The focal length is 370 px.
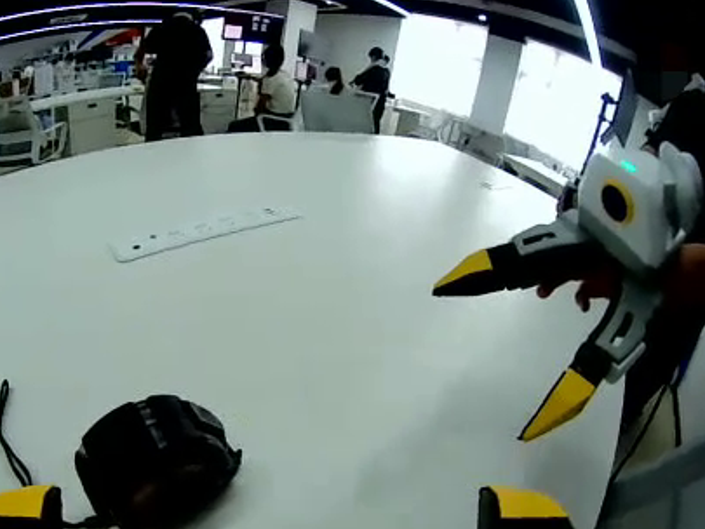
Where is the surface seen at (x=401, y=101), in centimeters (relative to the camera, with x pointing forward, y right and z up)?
(546.9, 86.0, 260.6)

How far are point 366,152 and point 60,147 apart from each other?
2466mm

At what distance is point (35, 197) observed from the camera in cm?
49.4

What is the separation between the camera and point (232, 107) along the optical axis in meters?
3.294

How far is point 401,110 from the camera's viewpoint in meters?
4.867

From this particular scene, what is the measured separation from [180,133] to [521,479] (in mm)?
3139

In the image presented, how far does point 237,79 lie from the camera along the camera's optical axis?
3.268 metres

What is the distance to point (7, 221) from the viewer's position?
404mm

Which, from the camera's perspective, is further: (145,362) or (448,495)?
(145,362)

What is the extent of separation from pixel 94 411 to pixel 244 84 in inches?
148.43

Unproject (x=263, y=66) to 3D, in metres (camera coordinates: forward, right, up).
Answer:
(2.973, -0.714, 1.847)

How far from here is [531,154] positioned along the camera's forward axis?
14.240 feet

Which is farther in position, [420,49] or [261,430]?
[420,49]

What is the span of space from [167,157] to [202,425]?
0.784m

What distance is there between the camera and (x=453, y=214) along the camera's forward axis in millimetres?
829

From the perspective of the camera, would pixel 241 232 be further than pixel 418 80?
No

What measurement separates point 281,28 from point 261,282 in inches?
151.62

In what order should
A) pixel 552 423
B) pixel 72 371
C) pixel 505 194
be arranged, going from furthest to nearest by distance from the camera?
pixel 505 194 → pixel 72 371 → pixel 552 423

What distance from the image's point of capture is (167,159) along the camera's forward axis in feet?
2.513

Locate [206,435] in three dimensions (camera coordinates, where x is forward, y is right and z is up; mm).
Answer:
(163, -74, -87)

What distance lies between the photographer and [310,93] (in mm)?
1400

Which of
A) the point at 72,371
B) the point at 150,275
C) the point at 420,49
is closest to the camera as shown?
the point at 72,371

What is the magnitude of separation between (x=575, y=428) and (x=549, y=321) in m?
0.220
